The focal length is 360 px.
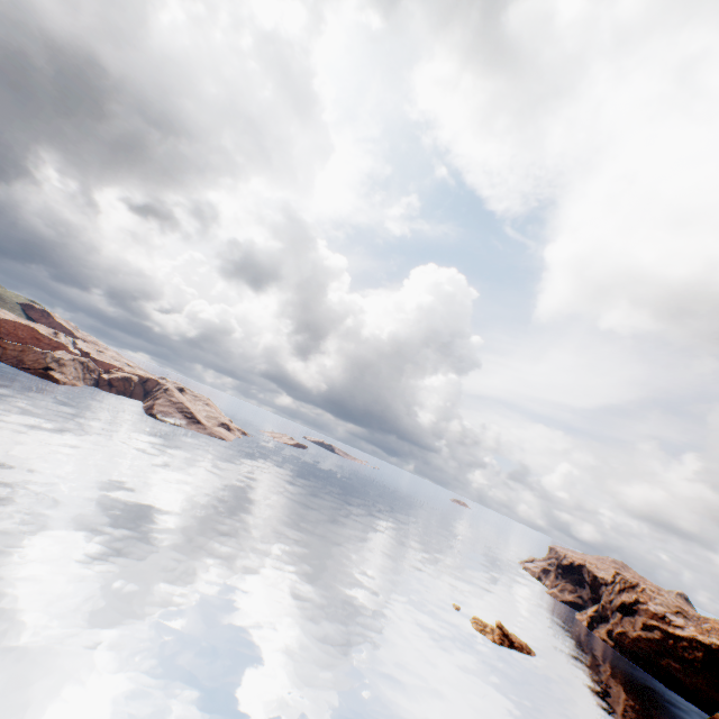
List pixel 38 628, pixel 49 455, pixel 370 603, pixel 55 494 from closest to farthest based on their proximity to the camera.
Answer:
1. pixel 38 628
2. pixel 55 494
3. pixel 370 603
4. pixel 49 455

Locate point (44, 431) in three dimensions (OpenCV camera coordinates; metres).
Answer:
(-56.54, 13.00, 64.50)

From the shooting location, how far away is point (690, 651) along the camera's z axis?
66250 millimetres

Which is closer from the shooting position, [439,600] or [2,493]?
[2,493]

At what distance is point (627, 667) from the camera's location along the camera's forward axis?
70.8m

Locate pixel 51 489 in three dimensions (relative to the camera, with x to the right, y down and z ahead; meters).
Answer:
(-39.33, 16.55, 45.84)

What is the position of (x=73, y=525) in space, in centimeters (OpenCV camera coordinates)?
(-3196, 1852, 4019)

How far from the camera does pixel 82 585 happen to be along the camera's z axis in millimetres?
31734

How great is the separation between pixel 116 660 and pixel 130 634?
292cm

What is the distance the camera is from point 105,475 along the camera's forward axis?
5684 centimetres

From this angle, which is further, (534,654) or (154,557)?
(534,654)

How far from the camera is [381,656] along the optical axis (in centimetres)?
4006

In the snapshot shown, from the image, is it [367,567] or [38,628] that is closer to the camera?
[38,628]

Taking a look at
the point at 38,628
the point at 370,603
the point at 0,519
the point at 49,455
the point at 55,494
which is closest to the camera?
the point at 38,628

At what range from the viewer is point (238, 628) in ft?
114

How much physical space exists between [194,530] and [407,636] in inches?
1266

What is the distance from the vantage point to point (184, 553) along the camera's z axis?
1735 inches

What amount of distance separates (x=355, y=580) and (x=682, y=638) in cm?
6472

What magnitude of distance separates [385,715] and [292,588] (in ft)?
61.6

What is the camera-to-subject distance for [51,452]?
2248 inches

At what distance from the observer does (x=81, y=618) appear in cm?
2830

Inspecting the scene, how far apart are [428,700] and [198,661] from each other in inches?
920

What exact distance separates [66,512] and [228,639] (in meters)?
25.4
